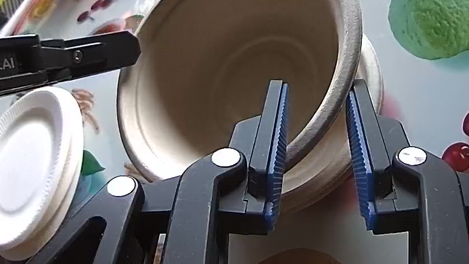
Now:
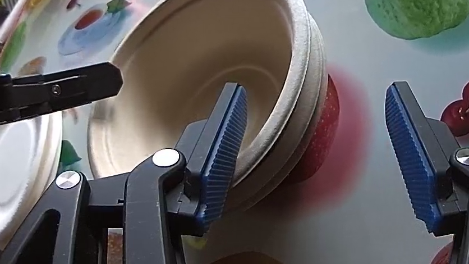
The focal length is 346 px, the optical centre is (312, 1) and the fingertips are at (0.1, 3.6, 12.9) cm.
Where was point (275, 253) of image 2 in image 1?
[326, 247]
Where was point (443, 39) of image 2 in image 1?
[460, 59]
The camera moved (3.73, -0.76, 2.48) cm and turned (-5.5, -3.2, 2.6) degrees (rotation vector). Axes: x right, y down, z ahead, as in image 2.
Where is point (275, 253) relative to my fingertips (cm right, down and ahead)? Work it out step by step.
Match in image 1: (326, 247)
Lens distortion: too large to triangulate
Estimated depth ≈ 13.1 cm
Right of the camera ≈ -1.8 cm
Down from the camera ≈ 11.9 cm
From the fingertips = (right, down, depth) - fingertips = (-1.8, 11.9, 13.1) - (0.1, 3.6, 12.9) = (-1.9, 8.3, 0.2) cm
Between the fingers? no
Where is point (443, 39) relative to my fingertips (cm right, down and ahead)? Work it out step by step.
Match in image 1: (460, 59)
Lens distortion: too large to triangulate
Estimated depth ≈ 18.0 cm
Right of the camera ≈ 7.2 cm
Down from the camera ≈ 2.1 cm
From the fingertips = (right, down, depth) - fingertips = (7.2, 2.1, 18.0) - (0.1, 3.6, 12.9) = (7.1, -1.5, 5.1) cm
Between the fingers? no
